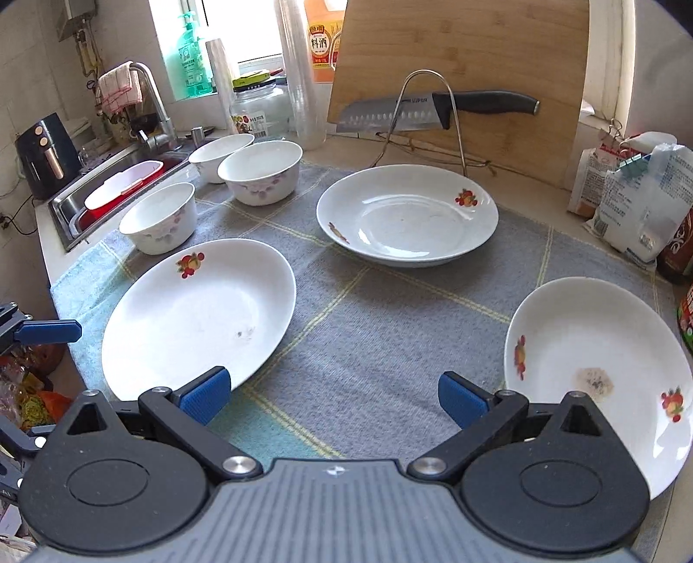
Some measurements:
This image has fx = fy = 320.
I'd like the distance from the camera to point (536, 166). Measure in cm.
27.7
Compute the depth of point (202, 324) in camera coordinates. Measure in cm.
25.9
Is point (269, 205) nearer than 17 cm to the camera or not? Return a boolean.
False
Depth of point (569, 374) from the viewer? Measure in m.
0.182
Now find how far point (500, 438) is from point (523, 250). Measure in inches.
10.7
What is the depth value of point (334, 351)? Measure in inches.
9.1
